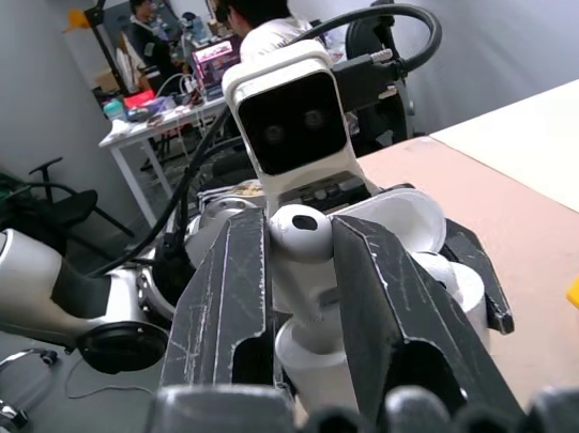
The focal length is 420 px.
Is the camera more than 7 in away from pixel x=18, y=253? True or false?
true
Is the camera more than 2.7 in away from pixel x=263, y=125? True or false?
true
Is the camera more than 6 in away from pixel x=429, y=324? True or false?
false
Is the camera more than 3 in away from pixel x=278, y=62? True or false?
true
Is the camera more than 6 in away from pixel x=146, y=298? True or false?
true
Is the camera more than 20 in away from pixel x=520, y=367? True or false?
false
